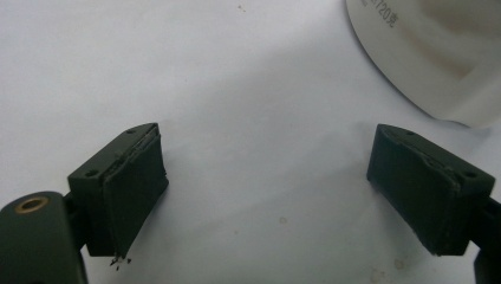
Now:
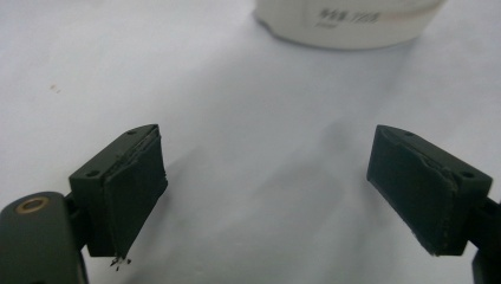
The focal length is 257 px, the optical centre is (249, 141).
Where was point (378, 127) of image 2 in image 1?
on the gripper
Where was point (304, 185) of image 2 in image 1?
[476, 128]
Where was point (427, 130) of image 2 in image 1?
out of view
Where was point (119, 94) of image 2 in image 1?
[296, 19]
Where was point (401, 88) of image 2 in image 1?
out of view
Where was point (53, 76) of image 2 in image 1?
out of view
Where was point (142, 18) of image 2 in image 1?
out of view
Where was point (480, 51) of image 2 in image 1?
out of view
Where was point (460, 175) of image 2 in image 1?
on the gripper
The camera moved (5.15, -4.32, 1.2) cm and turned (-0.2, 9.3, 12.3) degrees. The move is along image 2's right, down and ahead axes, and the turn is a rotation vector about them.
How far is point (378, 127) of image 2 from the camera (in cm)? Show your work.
Same point in image 1: it moves with the camera, so can't triangulate
Depth ≈ 9.2 cm
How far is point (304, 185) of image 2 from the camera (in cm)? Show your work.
Same point in image 1: (476, 128)
Lens distortion: small
With the camera's turn undone = (476, 128) rotated by (0.2, -9.3, -12.3) degrees = (404, 90)
Parallax in x = 404 - 304 = 100 px
Pixels from centre = 404 - 249 = 155 px
Depth = (focal length × move right - pixels from centre × move ahead) / parallax = (257 × 5.15 - 155 × 1.2) / 100 = (1323.55 - 186) / 100 = 1137.55 / 100 = 11.4 cm
